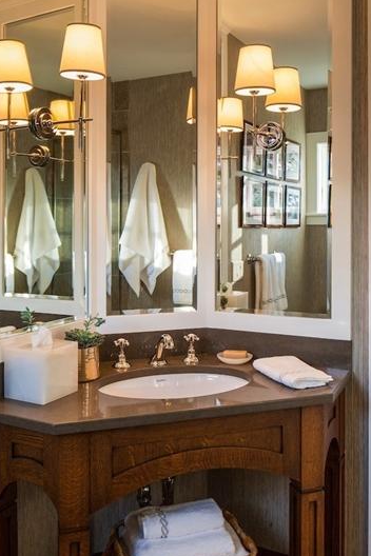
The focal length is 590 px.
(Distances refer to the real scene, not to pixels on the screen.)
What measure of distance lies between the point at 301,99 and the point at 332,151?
23 cm

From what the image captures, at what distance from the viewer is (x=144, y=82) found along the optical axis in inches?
89.3

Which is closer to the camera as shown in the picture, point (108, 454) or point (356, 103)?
point (108, 454)

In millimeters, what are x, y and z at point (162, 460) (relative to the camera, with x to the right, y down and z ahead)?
(-63, 509, 1651)

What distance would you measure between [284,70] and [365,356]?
1100mm

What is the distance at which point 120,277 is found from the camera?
2.26 metres

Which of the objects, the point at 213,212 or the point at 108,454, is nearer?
the point at 108,454

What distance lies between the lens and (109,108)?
2220 mm

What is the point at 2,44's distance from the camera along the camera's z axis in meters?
1.85

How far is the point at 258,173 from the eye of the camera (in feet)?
7.59

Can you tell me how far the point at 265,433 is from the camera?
1764mm

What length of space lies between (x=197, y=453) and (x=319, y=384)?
0.45 m

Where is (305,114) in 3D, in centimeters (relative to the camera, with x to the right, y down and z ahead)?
(44, -61, 220)

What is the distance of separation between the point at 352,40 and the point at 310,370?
1.18 meters

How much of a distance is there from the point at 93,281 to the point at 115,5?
1.03m

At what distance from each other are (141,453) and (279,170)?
121cm

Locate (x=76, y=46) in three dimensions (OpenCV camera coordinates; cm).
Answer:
(-36, -77, 199)

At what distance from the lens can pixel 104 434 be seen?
5.15ft

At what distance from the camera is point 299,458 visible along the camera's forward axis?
1.78m

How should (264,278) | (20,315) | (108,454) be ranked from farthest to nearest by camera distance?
(264,278), (20,315), (108,454)

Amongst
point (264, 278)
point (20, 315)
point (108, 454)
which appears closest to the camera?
point (108, 454)

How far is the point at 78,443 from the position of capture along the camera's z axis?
5.03 feet
